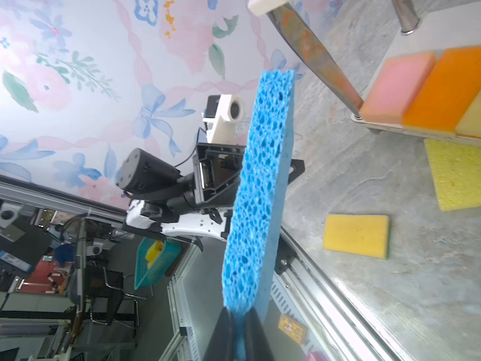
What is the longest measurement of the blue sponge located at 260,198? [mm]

115

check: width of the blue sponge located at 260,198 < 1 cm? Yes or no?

no

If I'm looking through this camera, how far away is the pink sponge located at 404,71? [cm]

35.4

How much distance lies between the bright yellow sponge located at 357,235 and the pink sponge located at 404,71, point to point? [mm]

270

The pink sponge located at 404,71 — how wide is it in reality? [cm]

7.4

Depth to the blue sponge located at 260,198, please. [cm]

9.8

